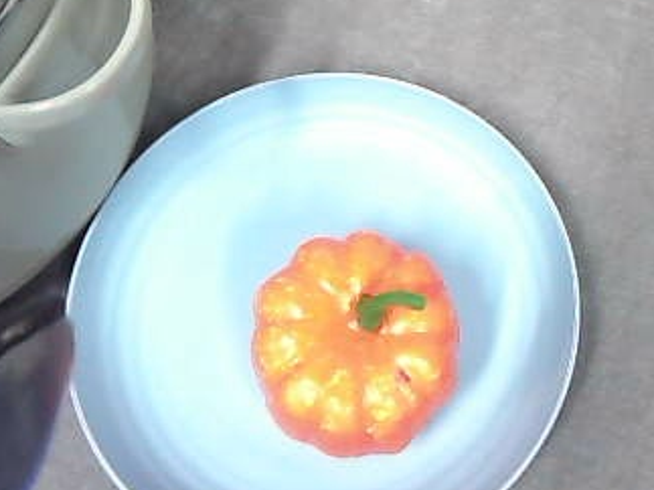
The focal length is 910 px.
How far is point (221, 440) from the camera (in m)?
0.35
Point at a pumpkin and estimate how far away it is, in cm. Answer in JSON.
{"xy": [355, 341], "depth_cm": 31.5}
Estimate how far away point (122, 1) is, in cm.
32.6
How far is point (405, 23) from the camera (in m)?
0.44
